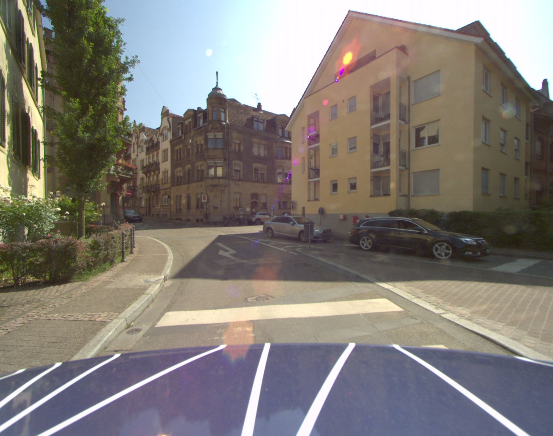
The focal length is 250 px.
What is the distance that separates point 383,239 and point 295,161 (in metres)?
15.7

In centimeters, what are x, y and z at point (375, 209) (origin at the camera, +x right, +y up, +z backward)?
(619, 52, -1599)

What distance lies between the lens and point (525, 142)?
19.1 m

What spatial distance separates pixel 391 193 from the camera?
1511 centimetres

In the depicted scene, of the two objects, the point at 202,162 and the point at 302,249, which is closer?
the point at 302,249

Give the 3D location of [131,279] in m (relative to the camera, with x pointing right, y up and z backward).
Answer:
(-3.46, -1.48, -5.83)

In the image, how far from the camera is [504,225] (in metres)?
10.9

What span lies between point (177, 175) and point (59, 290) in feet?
109

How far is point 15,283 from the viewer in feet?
14.4

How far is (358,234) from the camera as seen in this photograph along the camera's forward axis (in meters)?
10.9

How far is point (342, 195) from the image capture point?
59.1ft

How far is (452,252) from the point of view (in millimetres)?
8202

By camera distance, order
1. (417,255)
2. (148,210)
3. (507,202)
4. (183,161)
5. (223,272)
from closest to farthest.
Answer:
(223,272) → (417,255) → (507,202) → (183,161) → (148,210)

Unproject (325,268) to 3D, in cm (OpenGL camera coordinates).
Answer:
(145, -152, -748)

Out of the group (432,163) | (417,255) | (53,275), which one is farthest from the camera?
(432,163)

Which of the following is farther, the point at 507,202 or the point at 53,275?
the point at 507,202

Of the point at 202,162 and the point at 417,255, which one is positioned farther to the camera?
the point at 202,162

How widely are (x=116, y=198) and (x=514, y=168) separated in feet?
106

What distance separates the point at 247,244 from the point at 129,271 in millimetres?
6900

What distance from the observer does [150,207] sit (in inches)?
1704

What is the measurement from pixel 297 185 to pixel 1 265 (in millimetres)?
21091

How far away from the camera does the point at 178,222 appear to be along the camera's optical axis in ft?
105

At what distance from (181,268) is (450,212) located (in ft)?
45.8
